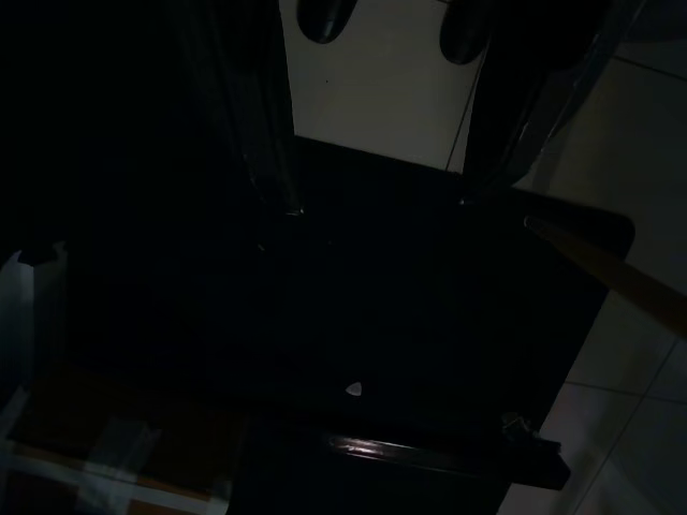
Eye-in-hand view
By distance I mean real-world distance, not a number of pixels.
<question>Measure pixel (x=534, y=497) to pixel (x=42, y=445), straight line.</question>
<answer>~100.3 cm.</answer>
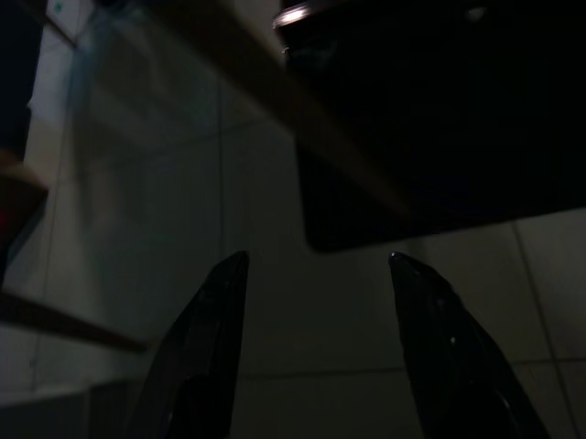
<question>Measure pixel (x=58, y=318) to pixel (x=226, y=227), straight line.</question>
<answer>~37.6 cm.</answer>
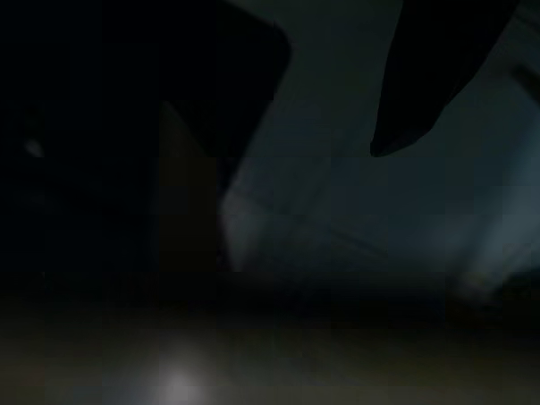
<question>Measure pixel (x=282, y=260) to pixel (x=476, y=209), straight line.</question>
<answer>~50.7 cm.</answer>
